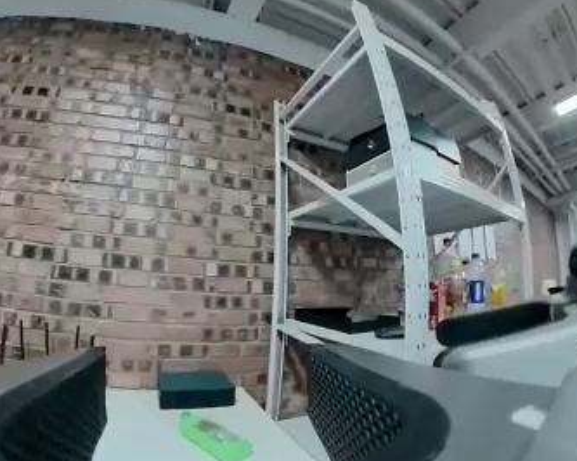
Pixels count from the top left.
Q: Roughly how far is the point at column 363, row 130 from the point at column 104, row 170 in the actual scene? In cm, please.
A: The vector from the point at column 363, row 130 to the point at column 104, row 170 has a length of 114.9 cm.
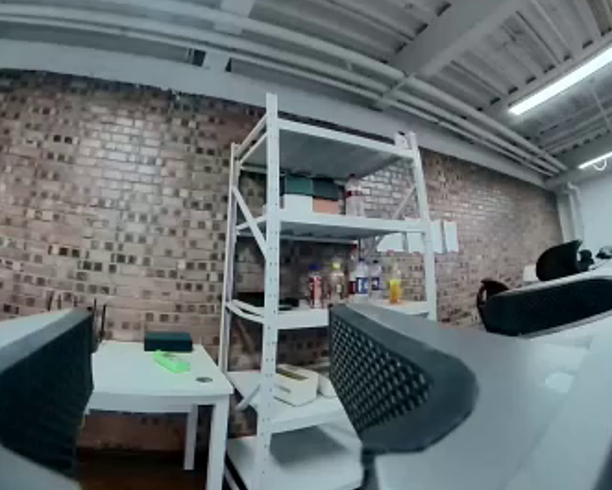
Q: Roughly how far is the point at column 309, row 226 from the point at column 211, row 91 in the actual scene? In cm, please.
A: The vector from the point at column 309, row 226 to the point at column 211, row 91 has a length of 120.5 cm.
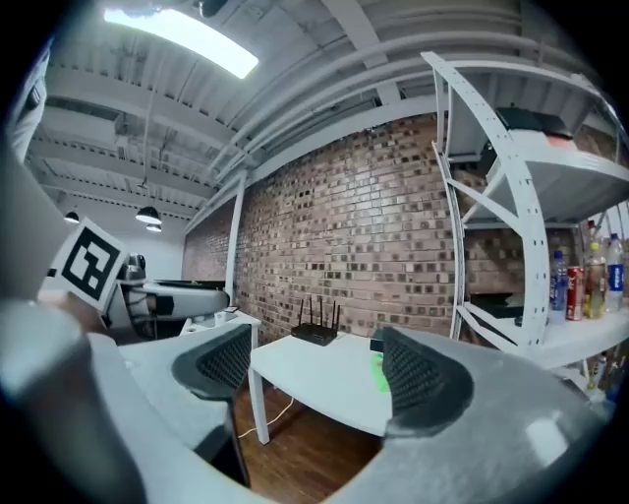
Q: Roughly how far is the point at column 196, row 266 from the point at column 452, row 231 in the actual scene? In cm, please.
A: The vector from the point at column 196, row 266 to the point at column 452, row 231 has a length of 463.5 cm.
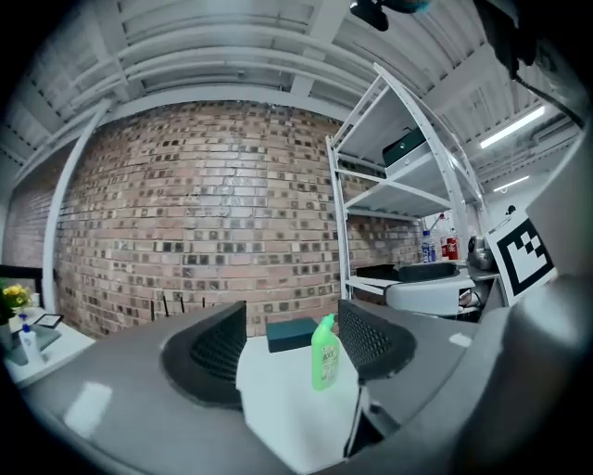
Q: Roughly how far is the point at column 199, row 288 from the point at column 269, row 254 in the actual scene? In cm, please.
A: The vector from the point at column 199, row 288 to the point at column 269, row 254 has a length of 38.2 cm.
